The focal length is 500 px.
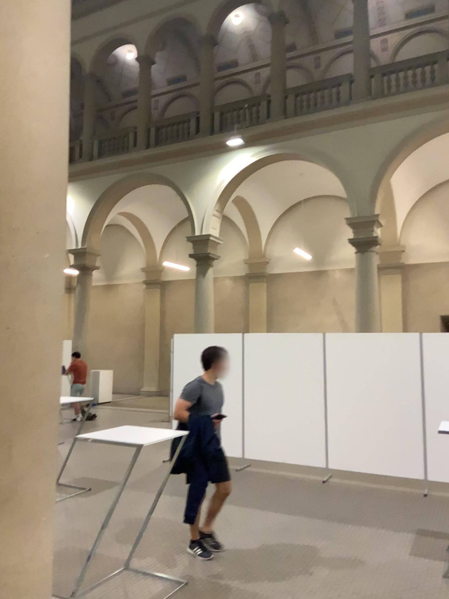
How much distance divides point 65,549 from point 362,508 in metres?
2.84

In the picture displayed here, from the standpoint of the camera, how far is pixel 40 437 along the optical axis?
2.45 meters

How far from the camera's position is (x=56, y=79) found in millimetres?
2654

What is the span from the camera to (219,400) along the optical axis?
4238 millimetres

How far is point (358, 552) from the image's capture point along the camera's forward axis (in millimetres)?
4113

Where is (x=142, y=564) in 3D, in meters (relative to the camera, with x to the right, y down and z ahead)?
(-0.63, 2.12, 3.88)

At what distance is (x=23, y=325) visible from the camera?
7.99 feet

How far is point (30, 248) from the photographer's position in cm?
249

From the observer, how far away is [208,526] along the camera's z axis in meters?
4.14

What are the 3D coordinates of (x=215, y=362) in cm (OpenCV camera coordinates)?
(-7, 59, 422)

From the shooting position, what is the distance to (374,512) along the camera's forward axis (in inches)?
192

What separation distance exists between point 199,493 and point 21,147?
2.92 m

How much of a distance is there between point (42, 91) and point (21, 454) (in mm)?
1844

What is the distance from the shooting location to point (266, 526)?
4.61m

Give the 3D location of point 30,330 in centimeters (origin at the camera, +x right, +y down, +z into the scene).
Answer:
(-96, 18, 246)
